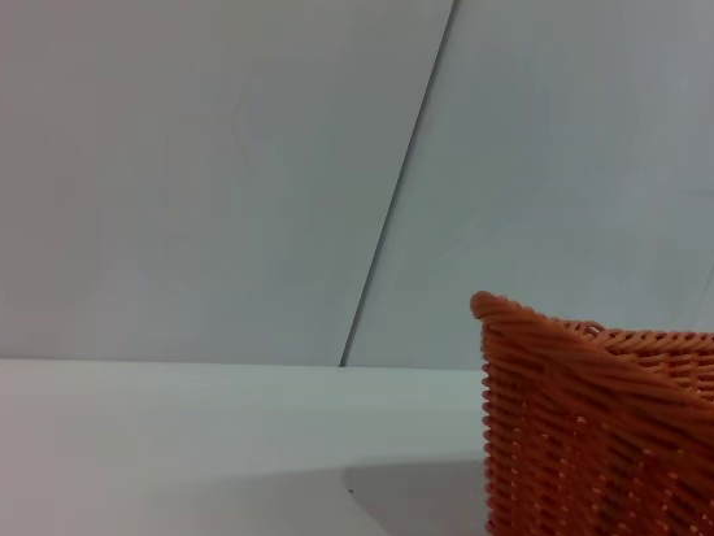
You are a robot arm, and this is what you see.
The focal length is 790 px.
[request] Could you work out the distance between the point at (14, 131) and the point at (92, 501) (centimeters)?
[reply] It comes to 15.5 centimeters.
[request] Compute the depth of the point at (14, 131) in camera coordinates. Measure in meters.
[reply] Close to 0.329 meters.
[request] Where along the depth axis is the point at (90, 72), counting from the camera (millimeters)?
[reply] Depth: 336 millimeters.
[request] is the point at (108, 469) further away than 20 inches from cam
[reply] no
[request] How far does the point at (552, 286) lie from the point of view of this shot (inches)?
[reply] 21.8 inches.
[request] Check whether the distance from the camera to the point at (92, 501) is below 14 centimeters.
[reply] no
